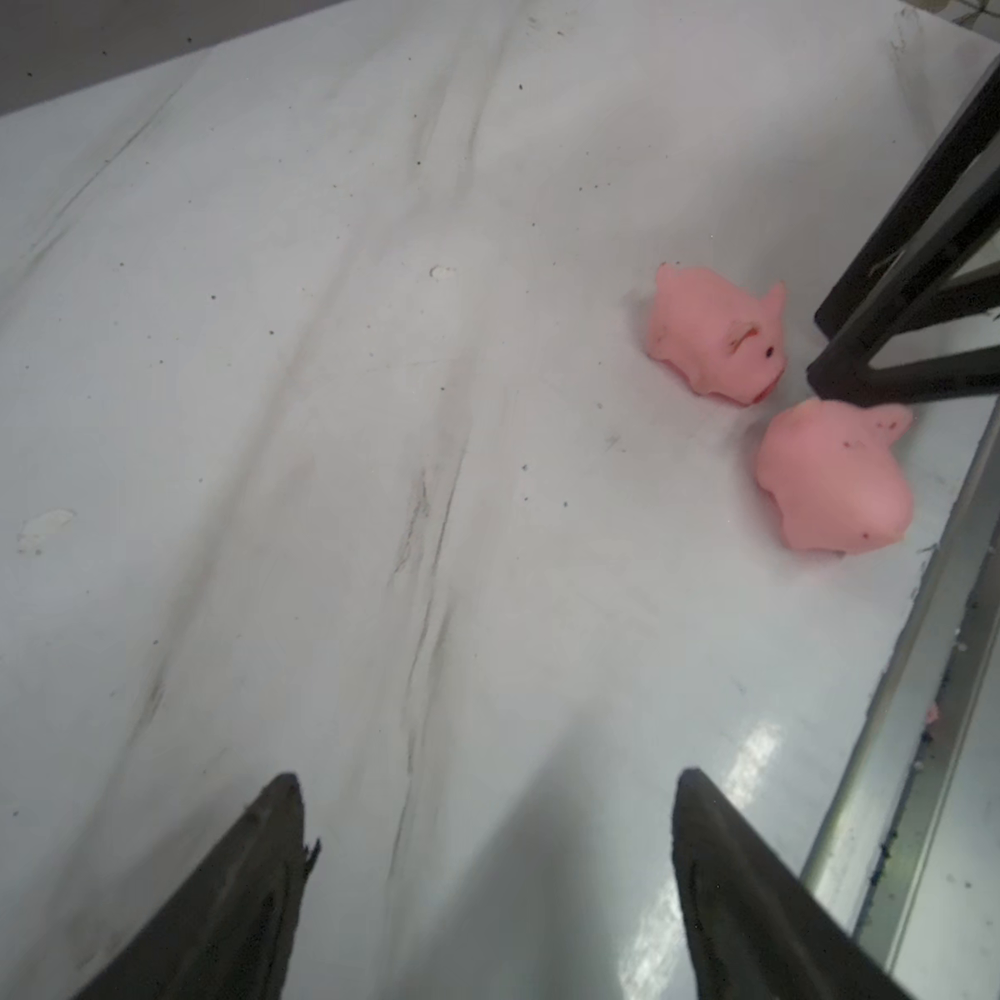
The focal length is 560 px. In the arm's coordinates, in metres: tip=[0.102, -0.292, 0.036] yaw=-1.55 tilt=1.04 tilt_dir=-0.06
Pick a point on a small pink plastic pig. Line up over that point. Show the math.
Small pink plastic pig: pixel (829, 473)
Spot straight below the gripper: (469, 823)
Gap right in the image ≈ 0.093 m
Gap up in the image ≈ 0.074 m
Image right, in the arm's axes = (cos(yaw), sin(yaw)) = (cos(-1.55), sin(-1.55)) = (0.021, -1.000)
Image up, in the arm's axes = (-sin(yaw), cos(yaw)) = (1.000, 0.021)
Move = gap right * image right + gap up * image up = 0.093 * (0.021, -1.000) + 0.074 * (1.000, 0.021) = (0.076, -0.091) m
Target = tip + move = (0.102, -0.292) + (0.076, -0.091) = (0.178, -0.383) m
Distance to move = sqrt(0.076^2 + (-0.091)^2) = 0.119 m
Lined up to begin with (within 0.02 m)? 0.119 >= 0.02, so no
